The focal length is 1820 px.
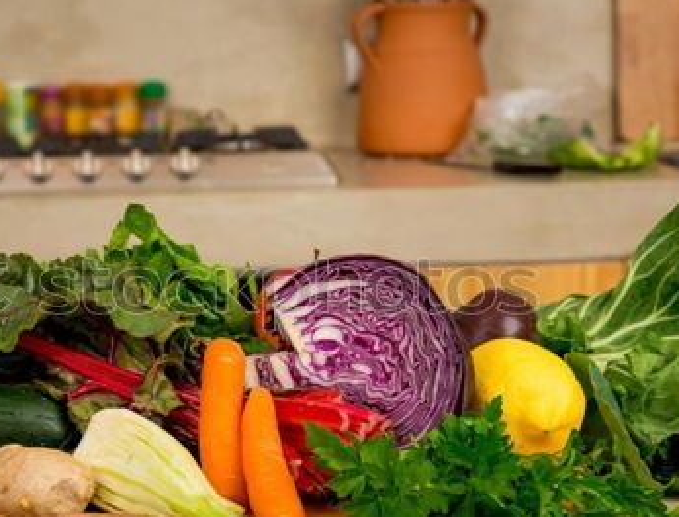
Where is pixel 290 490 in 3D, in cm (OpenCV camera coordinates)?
(-3, 15, 116)

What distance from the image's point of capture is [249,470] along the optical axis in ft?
3.79

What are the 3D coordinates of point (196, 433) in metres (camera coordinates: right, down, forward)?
(-0.10, 0.12, 1.23)

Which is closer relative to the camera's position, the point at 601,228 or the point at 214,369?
the point at 214,369

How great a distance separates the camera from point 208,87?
11.3ft

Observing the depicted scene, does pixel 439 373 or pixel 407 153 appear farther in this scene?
pixel 407 153

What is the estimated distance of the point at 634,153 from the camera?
3.00m

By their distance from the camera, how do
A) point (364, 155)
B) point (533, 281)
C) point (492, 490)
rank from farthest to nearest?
point (364, 155) → point (533, 281) → point (492, 490)

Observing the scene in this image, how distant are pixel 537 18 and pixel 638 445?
2260mm

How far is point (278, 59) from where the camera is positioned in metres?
3.46

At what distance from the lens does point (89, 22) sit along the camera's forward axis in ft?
11.2

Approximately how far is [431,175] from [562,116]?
329mm

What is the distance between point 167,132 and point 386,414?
7.05 ft

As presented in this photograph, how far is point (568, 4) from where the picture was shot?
3.49 m

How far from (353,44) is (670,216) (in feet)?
6.83

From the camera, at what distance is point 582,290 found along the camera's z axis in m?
2.86

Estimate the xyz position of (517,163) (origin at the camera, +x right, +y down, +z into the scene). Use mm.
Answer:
(286, -152, 2956)

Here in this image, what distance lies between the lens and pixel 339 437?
1.17 metres

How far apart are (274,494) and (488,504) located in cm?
14

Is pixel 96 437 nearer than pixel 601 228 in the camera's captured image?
Yes

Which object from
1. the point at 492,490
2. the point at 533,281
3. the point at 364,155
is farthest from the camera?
the point at 364,155

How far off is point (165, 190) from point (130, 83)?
0.64 meters

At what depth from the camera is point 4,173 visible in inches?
116
